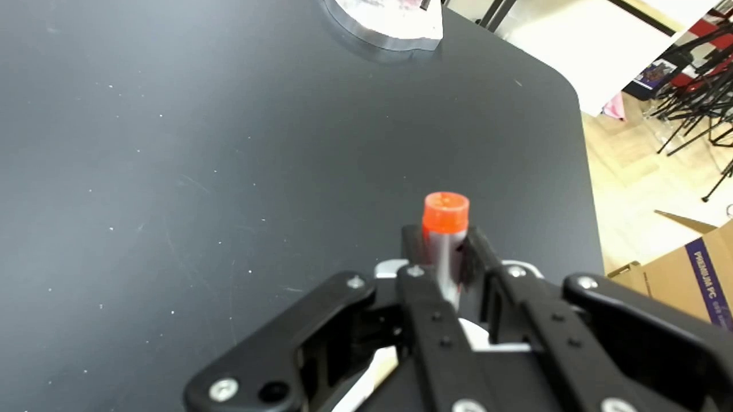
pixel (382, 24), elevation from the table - 0.7 inches
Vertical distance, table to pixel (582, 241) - 0.0 inches
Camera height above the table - 11.1 inches
